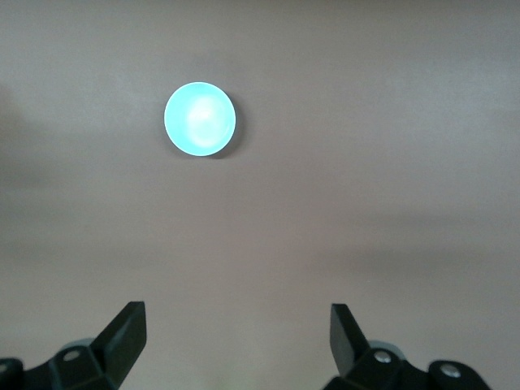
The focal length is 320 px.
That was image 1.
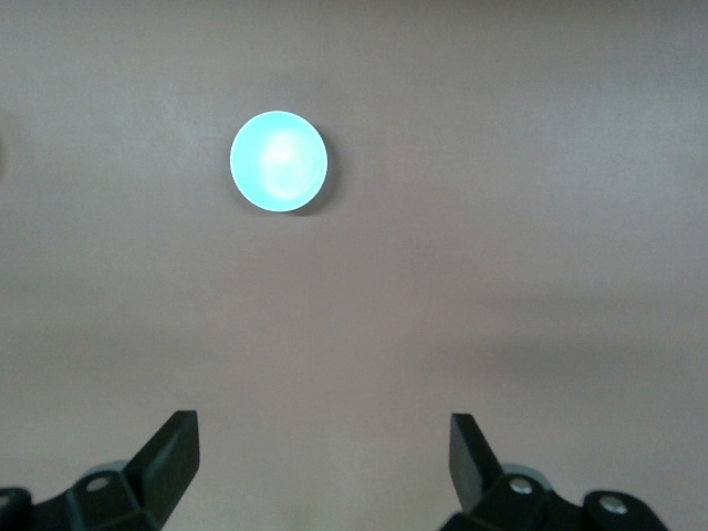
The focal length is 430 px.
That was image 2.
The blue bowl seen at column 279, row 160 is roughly 12.2 cm across.
